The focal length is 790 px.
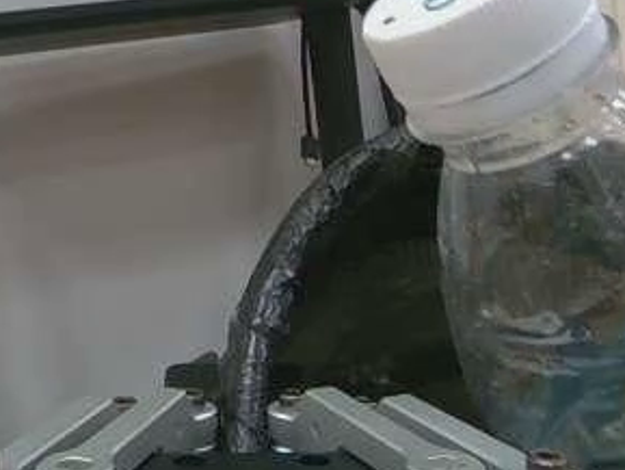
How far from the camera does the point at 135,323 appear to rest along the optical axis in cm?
87.5

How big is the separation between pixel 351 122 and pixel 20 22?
0.388 m

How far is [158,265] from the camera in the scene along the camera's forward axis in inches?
34.50

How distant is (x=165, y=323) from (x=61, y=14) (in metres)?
0.417

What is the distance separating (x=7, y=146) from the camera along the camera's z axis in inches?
30.54

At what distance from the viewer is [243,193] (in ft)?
2.984

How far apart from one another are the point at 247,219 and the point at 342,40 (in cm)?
23.2

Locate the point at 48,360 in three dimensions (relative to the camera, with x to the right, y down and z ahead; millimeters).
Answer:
(-287, 137, 835)

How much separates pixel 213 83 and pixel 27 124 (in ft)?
0.695

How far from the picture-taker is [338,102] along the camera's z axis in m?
0.843

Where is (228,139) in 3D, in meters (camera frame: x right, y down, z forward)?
(-0.097, -0.108, 0.890)

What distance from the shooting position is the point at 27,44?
631mm

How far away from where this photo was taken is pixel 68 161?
808mm

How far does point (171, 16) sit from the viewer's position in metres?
0.630

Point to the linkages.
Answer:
(344, 434)
